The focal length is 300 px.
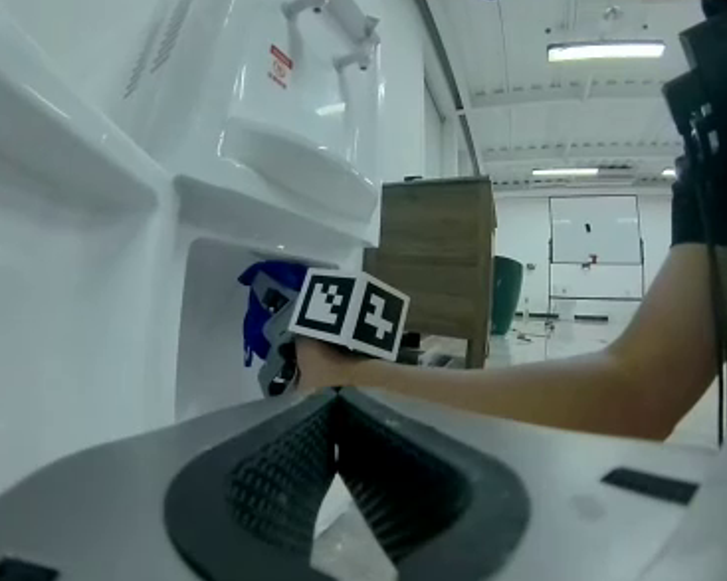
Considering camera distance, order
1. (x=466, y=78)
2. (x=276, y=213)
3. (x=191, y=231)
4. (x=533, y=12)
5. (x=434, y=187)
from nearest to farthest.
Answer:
(x=191, y=231), (x=276, y=213), (x=434, y=187), (x=533, y=12), (x=466, y=78)

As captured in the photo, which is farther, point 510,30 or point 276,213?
point 510,30

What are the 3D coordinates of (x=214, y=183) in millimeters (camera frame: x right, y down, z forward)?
(-101, -72, 180)

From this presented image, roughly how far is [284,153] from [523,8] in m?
3.249

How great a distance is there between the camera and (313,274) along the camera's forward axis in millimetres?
285

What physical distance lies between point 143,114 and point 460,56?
3.607 meters

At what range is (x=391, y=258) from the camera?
1127 mm

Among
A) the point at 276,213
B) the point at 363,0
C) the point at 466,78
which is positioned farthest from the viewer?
the point at 466,78

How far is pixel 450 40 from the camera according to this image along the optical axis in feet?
7.733

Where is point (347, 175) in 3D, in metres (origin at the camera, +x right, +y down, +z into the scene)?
(-0.014, -0.110, 0.272)

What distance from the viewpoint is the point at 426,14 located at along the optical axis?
2.081m

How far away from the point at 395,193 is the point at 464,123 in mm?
3446

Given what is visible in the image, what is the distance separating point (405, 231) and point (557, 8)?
109.88 inches

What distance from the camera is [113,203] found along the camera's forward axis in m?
0.124

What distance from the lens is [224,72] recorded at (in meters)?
0.173

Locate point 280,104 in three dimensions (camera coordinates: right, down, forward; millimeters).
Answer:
(-83, -192, 262)

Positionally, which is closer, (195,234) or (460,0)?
(195,234)

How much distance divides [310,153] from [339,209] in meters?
0.091

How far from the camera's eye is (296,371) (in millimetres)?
296

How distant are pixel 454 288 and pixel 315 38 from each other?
2.895 feet

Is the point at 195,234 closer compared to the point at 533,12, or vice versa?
the point at 195,234

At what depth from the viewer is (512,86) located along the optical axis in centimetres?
294.4

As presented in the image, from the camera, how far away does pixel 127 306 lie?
147mm
